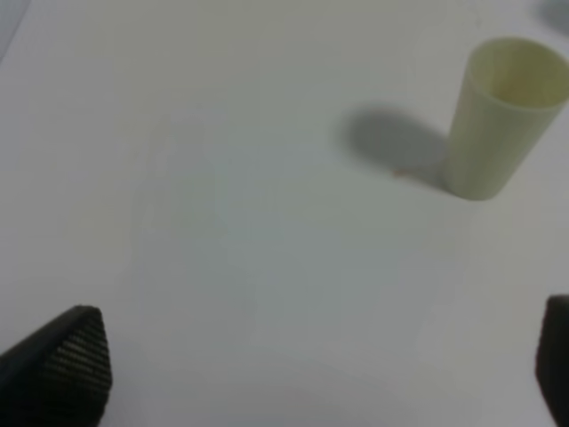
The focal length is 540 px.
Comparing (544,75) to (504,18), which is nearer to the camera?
(544,75)

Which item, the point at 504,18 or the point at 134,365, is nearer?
the point at 134,365

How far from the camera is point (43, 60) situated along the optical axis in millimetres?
512

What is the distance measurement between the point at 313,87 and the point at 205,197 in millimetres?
157

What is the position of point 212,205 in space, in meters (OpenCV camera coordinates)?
(-0.053, -0.003, 0.403)

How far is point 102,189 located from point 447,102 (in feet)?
0.981

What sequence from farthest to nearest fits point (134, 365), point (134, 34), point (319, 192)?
point (134, 34) → point (319, 192) → point (134, 365)

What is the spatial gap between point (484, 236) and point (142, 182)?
0.256 meters

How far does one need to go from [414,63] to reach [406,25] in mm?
64

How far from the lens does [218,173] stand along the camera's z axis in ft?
1.388

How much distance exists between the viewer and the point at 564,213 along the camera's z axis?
15.79 inches

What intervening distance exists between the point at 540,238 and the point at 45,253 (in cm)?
34.5

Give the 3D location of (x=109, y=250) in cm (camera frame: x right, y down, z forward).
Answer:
(-12.1, 2.8, 37.7)

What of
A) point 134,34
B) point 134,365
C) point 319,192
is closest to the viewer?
point 134,365

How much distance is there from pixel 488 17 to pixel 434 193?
0.845 feet

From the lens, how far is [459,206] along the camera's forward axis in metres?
0.404

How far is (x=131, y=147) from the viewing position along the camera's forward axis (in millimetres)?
440

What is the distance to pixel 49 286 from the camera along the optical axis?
35.9cm

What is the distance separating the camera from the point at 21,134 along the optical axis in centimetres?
44.9

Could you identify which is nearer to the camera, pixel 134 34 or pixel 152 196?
pixel 152 196

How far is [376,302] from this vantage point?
35.2cm

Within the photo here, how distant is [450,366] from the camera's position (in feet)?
1.067

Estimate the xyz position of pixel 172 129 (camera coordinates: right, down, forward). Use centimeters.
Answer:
(-9.4, -6.8, 45.4)
